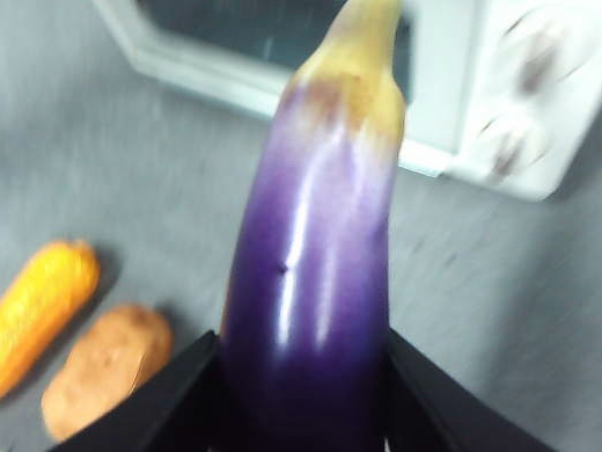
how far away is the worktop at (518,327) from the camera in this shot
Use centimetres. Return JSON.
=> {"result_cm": 34.6}
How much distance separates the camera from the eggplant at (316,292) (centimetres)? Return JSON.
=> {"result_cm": 9.2}
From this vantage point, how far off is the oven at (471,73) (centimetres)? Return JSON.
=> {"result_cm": 28.5}
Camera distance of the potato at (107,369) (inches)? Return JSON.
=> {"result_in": 12.8}
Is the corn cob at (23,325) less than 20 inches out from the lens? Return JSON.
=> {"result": true}
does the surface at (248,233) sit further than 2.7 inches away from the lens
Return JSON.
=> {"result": true}
